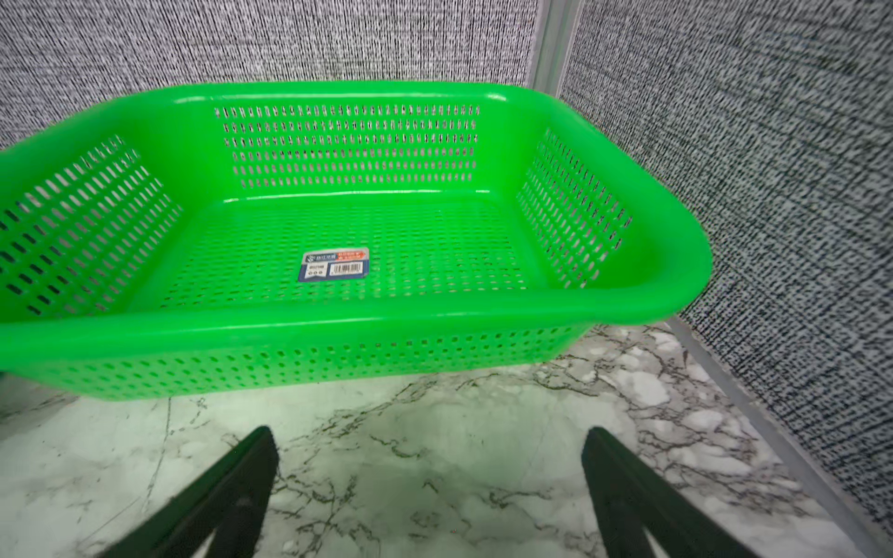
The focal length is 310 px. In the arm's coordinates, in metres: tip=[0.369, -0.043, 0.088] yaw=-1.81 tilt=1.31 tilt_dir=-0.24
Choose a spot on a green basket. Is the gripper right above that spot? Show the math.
Green basket: pixel (338, 328)
Where the gripper would land: (433, 523)
Gap right in the picture ≈ -0.036 m
Gap up in the picture ≈ 0.032 m
Picture right, in the arm's axes = (cos(yaw), sin(yaw)) = (cos(-1.81), sin(-1.81)) = (-0.237, -0.972)
Picture up, in the arm's axes = (-sin(yaw), cos(yaw)) = (0.972, -0.237)
Move = gap right × picture right + gap up × picture up = -0.036 × (-0.237, -0.972) + 0.032 × (0.972, -0.237) = (0.040, 0.027) m
New position = tip + move = (0.369, -0.043) + (0.040, 0.027) = (0.409, -0.016) m
Distance to move = √(0.040² + 0.027²) = 0.048 m
Lined up (within 0.02 m)? 0.048 ≥ 0.02, so no
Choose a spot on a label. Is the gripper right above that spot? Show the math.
Label: pixel (333, 265)
Where the gripper would land: (433, 523)
Gap right in the picture ≈ -0.086 m
Gap up in the picture ≈ 0.160 m
Picture right, in the arm's axes = (cos(yaw), sin(yaw)) = (cos(-1.81), sin(-1.81)) = (-0.237, -0.972)
Picture up, in the arm's axes = (-sin(yaw), cos(yaw)) = (0.972, -0.237)
Move = gap right × picture right + gap up × picture up = -0.086 × (-0.237, -0.972) + 0.160 × (0.972, -0.237) = (0.176, 0.046) m
New position = tip + move = (0.369, -0.043) + (0.176, 0.046) = (0.545, 0.003) m
Distance to move = √(0.176² + 0.046²) = 0.182 m
Lined up (within 0.02 m)? 0.182 ≥ 0.02, so no
